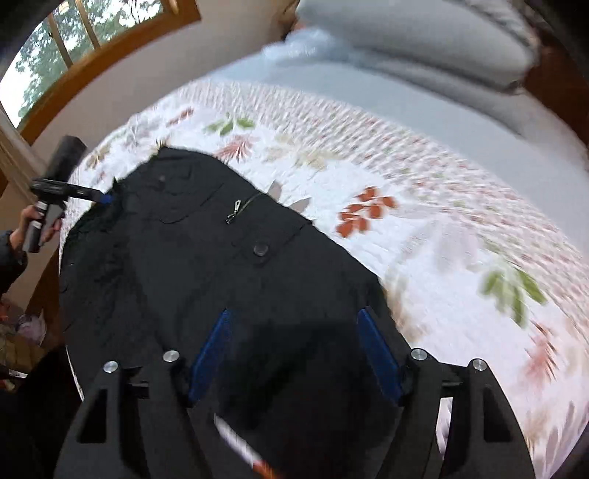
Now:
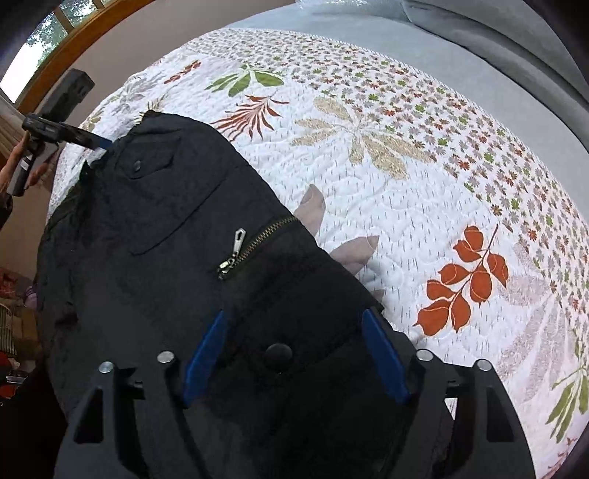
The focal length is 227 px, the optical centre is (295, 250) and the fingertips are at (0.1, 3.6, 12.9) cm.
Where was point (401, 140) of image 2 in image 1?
[327, 150]
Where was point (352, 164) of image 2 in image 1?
[296, 167]
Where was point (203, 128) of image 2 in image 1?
[206, 156]
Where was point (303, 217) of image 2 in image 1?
[271, 195]
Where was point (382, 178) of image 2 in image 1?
[313, 172]
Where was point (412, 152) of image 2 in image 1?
[333, 156]
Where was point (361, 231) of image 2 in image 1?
[301, 197]
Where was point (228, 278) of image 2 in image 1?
[232, 222]
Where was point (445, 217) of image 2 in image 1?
[351, 184]
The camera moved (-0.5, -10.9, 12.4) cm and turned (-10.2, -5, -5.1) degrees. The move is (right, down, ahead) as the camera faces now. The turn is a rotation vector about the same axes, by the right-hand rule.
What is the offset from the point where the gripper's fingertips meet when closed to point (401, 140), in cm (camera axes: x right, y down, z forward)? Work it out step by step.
In image 1: (327, 150)
Lens distortion: too large to triangulate
Depth: about 18.3 cm
Right of the camera: about 10.3 cm
Down from the camera: about -10.7 cm
Offset = (right, down, depth) - fingertips = (10.3, -10.7, 18.3) - (0.1, 3.6, 12.9) = (10.2, -14.3, 5.4) cm
Between the fingers? no
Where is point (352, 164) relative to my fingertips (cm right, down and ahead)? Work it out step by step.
In image 1: (296, 167)
Lens distortion: small
Corrected for the turn = (296, 167) rotated by (10.2, 5, 5.1) degrees = (327, 118)
Disparity in y = 118 - 164 = -46 px
Pixels from centre = 118 - 250 = -132 px
Depth = (focal length * move down - pixels from centre * move ahead) / disparity = (227 * (-10.9) - (-132) * 12.4) / (-46) = (-2474.3 - (-1636.8)) / (-46) = -837.5 / (-46) = 18.2 cm
Right of the camera: about 5.0 cm
Down from the camera: about -7.5 cm
Offset = (right, down, depth) - fingertips = (5.0, -7.5, 18.2) - (0.1, 3.6, 12.9) = (4.9, -11.1, 5.3) cm
Between the fingers? no
